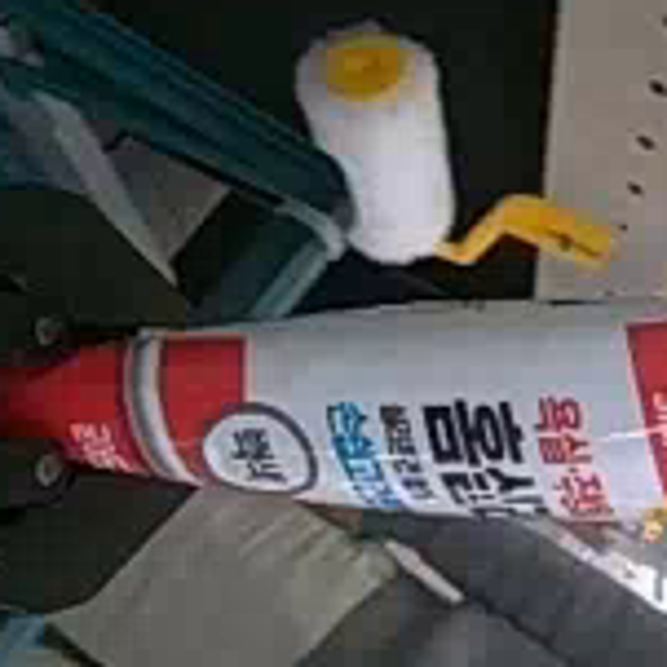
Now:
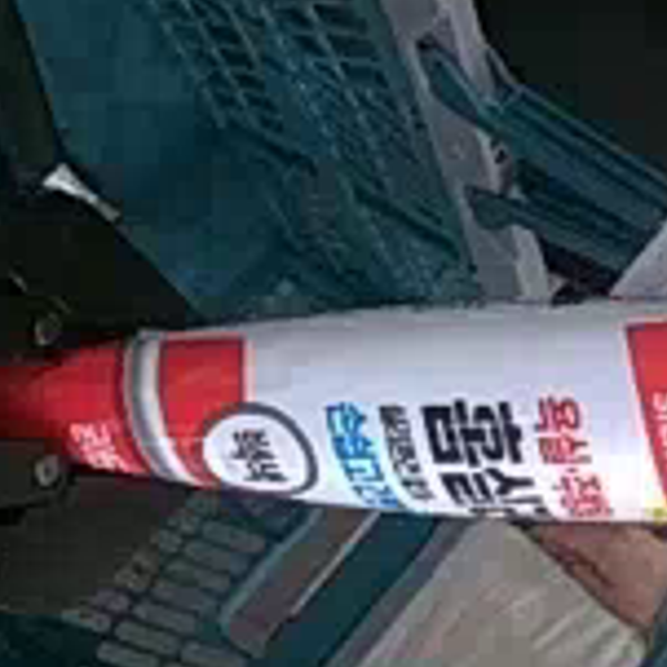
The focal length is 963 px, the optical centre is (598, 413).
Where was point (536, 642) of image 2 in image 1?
[243, 546]
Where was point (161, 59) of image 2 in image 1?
out of view
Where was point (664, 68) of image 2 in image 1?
out of view
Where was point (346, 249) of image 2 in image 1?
out of view
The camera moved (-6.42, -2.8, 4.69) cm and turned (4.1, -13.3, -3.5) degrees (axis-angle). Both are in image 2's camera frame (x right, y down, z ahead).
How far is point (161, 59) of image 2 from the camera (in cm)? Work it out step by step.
In image 1: out of view, so can't triangulate
Estimated depth ~ 32.3 cm
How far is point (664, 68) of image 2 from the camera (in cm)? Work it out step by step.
In image 1: out of view, so can't triangulate
Estimated depth ~ 37.6 cm
